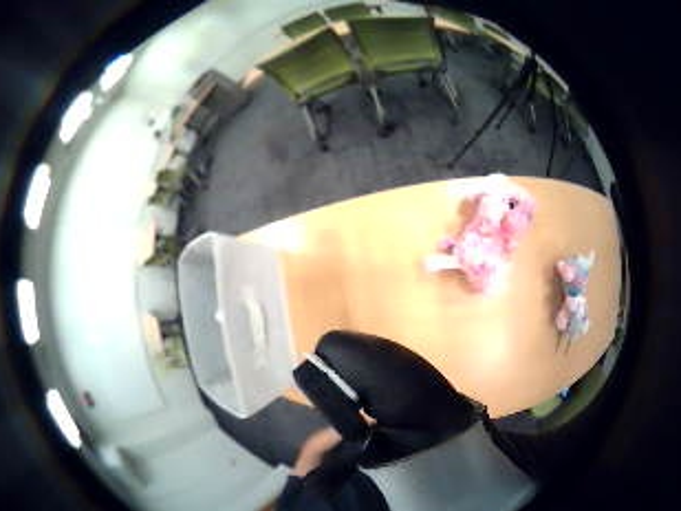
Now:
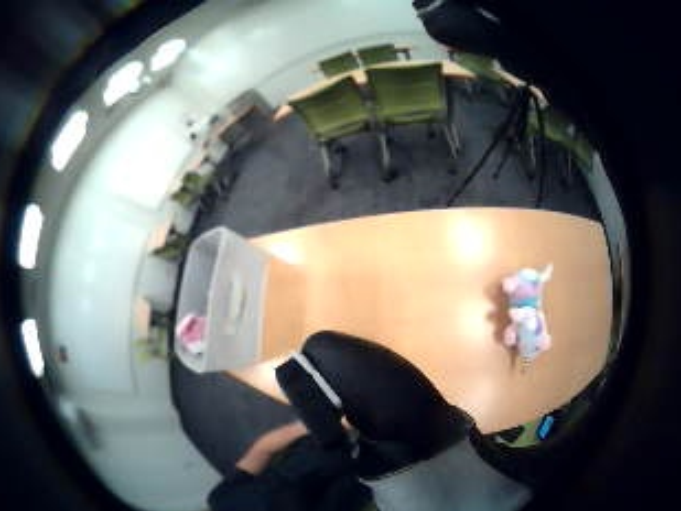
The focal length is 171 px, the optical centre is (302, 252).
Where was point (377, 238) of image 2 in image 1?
[421, 223]
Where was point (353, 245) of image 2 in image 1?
[391, 235]
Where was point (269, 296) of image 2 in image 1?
[292, 309]
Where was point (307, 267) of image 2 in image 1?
[334, 270]
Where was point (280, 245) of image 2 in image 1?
[291, 244]
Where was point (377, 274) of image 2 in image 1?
[427, 270]
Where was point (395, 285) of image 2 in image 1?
[448, 281]
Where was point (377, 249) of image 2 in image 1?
[423, 238]
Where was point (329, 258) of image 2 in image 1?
[362, 255]
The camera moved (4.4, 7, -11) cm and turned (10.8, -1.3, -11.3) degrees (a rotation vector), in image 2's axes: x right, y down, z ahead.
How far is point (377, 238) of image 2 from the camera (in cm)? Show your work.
Match in image 1: (421, 223)
Lens distortion: too large to triangulate
Depth by eye ≈ 36.0 cm
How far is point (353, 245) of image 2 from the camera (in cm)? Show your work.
Match in image 1: (391, 235)
Lens distortion: too large to triangulate
Depth by eye ≈ 38.4 cm
